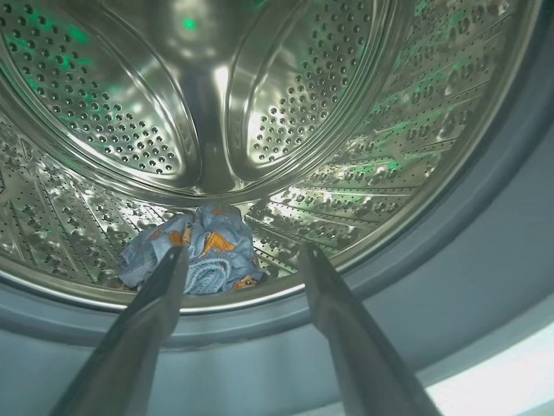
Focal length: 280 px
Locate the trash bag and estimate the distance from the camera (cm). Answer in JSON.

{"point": null, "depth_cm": null}

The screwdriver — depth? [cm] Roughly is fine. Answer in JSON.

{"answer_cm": null}

Find the light blue printed clothes. Give the pixel, then the depth in cm. Answer in JSON.

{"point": [205, 248], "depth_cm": 26}

In this picture, how far from the camera is the spot at (253, 275)? [cm] Roughly is fine. Answer in JSON.

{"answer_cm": 26}

